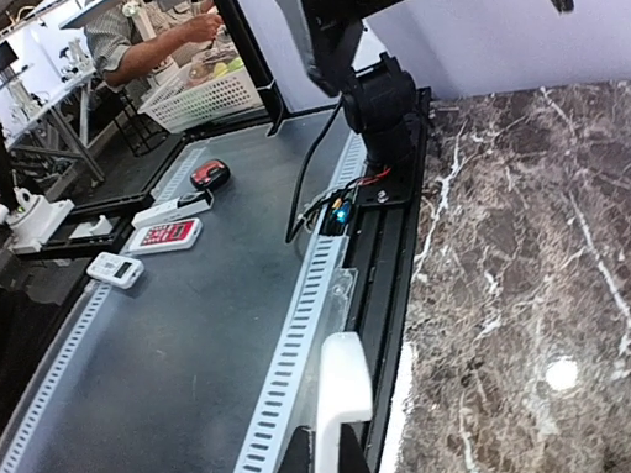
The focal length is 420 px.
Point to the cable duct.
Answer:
[278, 388]

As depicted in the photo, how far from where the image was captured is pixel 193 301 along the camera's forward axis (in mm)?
518

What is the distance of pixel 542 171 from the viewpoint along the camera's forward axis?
45.9 cm

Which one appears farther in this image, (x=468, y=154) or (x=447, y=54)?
(x=447, y=54)

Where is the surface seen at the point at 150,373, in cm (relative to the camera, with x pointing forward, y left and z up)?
(45.5, 19.4, -16.1)

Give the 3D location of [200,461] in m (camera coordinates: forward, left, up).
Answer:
(0.352, 0.109, -0.212)

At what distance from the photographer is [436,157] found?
551 millimetres

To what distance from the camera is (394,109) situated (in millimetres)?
479

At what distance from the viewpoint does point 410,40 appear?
635 millimetres

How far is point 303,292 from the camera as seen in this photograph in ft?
1.523

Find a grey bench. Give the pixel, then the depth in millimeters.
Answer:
[125, 425], 410 millimeters

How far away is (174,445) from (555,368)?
0.359 meters

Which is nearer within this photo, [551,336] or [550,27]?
[551,336]

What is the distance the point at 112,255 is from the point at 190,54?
2.662ft

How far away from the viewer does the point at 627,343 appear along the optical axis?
0.280 metres

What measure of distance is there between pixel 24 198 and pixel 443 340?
2.915 ft

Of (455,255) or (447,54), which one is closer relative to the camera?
(455,255)

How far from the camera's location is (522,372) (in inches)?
12.13

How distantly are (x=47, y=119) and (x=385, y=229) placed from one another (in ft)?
10.745
